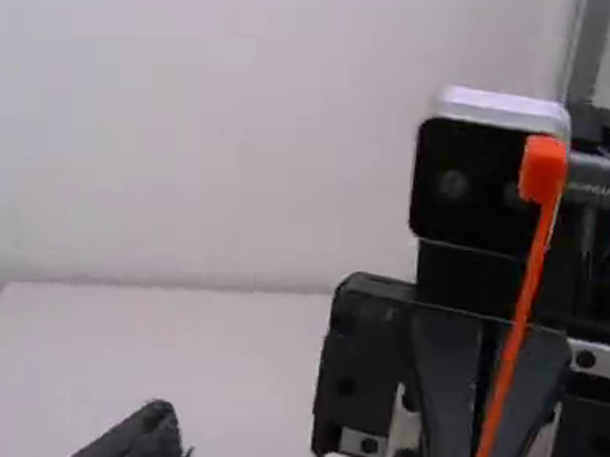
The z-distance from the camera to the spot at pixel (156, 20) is 83.6 centimeters.
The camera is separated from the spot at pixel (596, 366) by 19.0 centimeters.
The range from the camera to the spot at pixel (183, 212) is 96.0 centimeters.
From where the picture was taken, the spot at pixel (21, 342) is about 87.1 centimeters away.
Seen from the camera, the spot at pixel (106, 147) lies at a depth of 91.6 centimeters.
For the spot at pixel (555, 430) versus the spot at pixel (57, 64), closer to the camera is the spot at pixel (555, 430).
